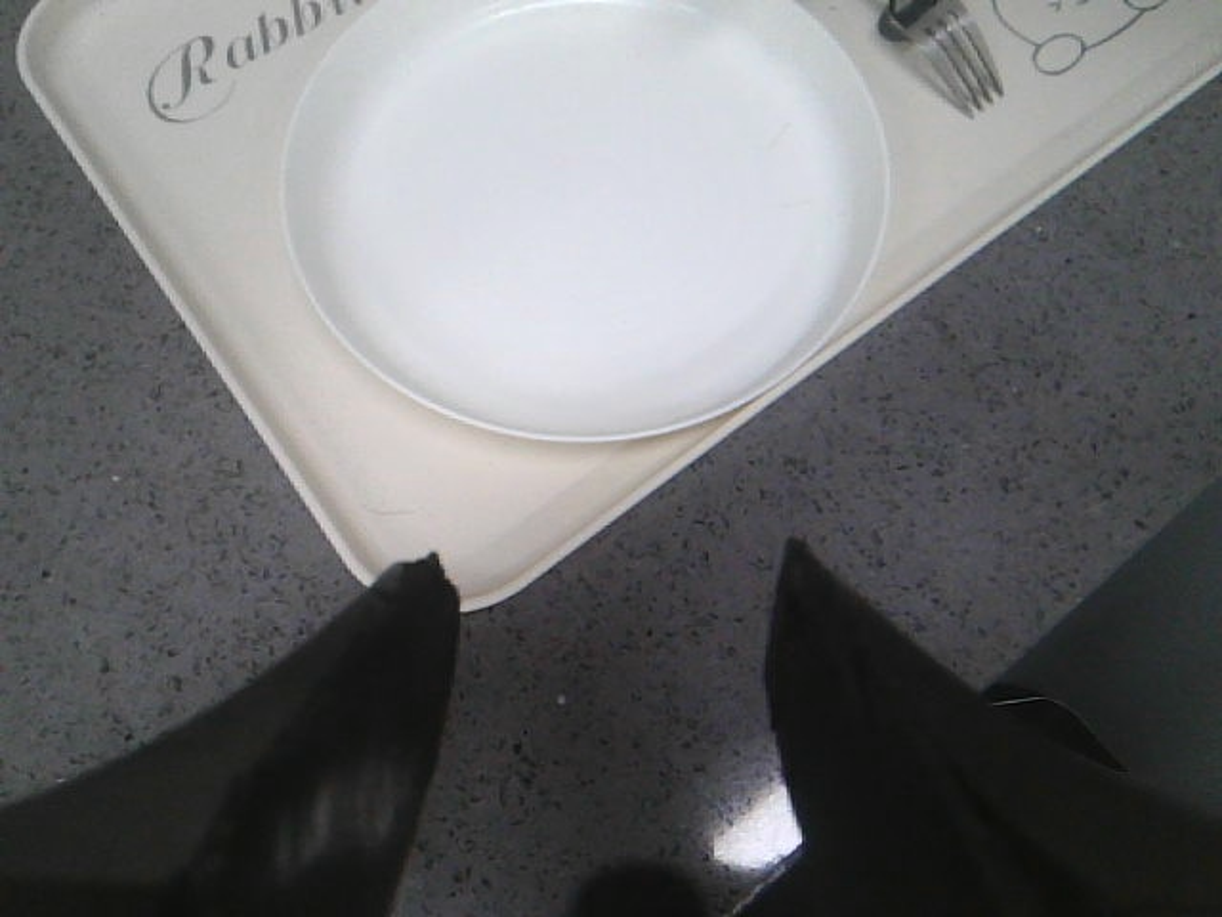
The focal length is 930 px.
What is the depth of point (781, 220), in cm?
30.4
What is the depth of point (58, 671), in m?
0.254
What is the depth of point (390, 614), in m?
0.101
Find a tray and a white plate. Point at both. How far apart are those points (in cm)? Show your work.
Tray: pixel (167, 96), depth ≈ 32.7 cm
White plate: pixel (579, 218), depth ≈ 30.5 cm
Offset across the image ≈ 15.1 cm
Depth offset = 32.7 - 30.5 = 2.2 cm
Total distance = √(offset across the image² + depth offset²) = √(15.1² + 2.2²) = 15.3 cm
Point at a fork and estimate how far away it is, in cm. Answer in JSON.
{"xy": [974, 86], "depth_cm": 32.5}
